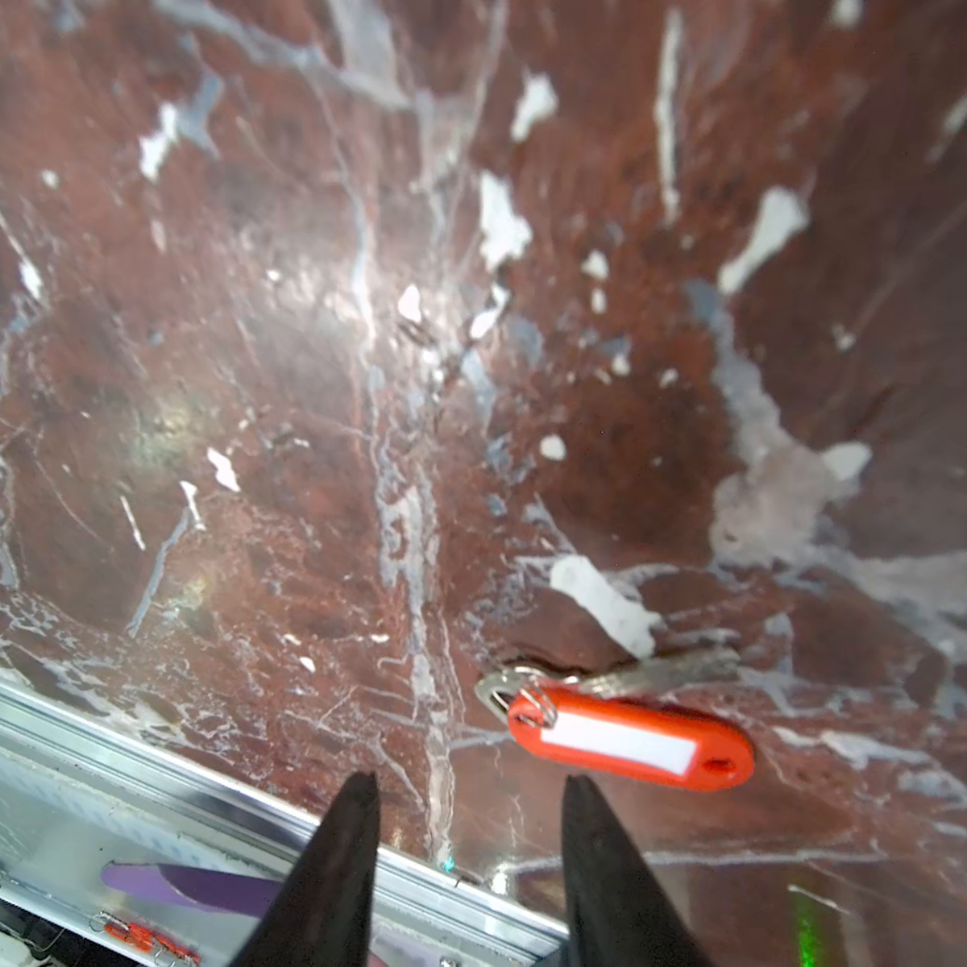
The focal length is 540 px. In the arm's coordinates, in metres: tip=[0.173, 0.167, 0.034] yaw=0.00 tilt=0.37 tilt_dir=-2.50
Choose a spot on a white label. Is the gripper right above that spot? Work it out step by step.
White label: pixel (582, 733)
Going straight down, the gripper lands at: (494, 662)
Error right in the image ≈ 0.020 m
Error up in the image ≈ -0.009 m
Image right, in the arm's axes = (cos(yaw), sin(yaw)) = (cos(0.00), sin(0.00)) = (1.000, 0.000)
Image up, in the arm's axes = (-sin(yaw), cos(yaw)) = (0.000, 1.000)
Move = error right · image right + error up · image up = 0.020 · (1.000, 0.000) + (-0.009) · (0.000, 1.000) = (0.020, -0.009) m
Goal = tip + move = (0.173, 0.167) + (0.020, -0.009) = (0.193, 0.158) m
Distance to move = √(0.020² + (-0.009)²) = 0.022 m
Lined up (within 0.02 m)? 0.022 ≥ 0.02, so no
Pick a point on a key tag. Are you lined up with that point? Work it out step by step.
Key tag: pixel (673, 747)
Going straight down, the gripper lands at: (494, 662)
Error right in the image ≈ 0.037 m
Error up in the image ≈ -0.006 m
Image right, in the arm's axes = (cos(yaw), sin(yaw)) = (cos(0.00), sin(0.00)) = (1.000, 0.000)
Image up, in the arm's axes = (-sin(yaw), cos(yaw)) = (0.000, 1.000)
Move = error right · image right + error up · image up = 0.037 · (1.000, 0.000) + (-0.006) · (0.000, 1.000) = (0.037, -0.006) m
Goal = tip + move = (0.173, 0.167) + (0.037, -0.006) = (0.210, 0.161) m
Distance to move = √(0.037² + (-0.006)²) = 0.037 m
Lined up (within 0.02 m)? 0.037 ≥ 0.02, so no
